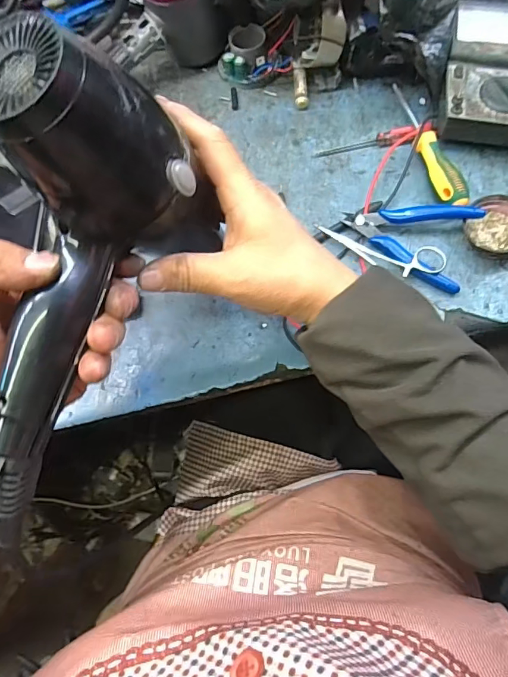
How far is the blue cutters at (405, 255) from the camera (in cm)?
42.0
